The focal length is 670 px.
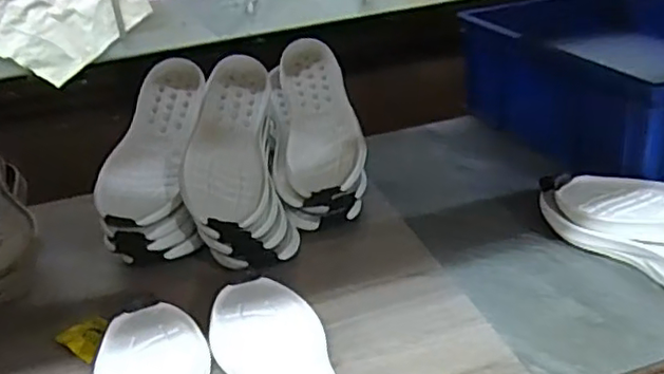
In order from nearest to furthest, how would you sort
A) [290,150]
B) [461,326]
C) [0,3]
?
1. [0,3]
2. [461,326]
3. [290,150]

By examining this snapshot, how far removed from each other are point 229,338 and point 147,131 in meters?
0.344

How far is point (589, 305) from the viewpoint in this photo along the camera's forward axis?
0.677 metres

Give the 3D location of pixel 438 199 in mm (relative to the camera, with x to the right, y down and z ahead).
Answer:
(148, 17, 921)

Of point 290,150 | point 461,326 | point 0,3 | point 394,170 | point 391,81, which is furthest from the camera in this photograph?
point 391,81

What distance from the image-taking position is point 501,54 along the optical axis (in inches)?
41.04

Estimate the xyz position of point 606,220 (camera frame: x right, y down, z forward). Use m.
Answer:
(0.311, 0.038, 0.751)

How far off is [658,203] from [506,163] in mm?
266

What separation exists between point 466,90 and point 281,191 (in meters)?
0.450

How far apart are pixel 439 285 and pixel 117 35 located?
0.489 meters

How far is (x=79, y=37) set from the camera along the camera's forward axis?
339 mm

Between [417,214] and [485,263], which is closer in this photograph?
[485,263]

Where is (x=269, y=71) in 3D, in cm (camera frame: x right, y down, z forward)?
(-8.9, -16.6, 96.0)

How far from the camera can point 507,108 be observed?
3.534 ft

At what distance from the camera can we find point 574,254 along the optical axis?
0.764m

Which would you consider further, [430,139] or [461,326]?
[430,139]

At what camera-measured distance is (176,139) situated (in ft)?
2.937

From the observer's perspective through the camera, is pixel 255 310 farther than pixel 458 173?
No

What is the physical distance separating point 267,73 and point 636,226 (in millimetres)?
523

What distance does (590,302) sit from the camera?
682mm

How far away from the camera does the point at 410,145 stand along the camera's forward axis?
42.95 inches

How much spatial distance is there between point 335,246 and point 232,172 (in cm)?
15.6

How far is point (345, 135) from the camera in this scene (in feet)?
2.926
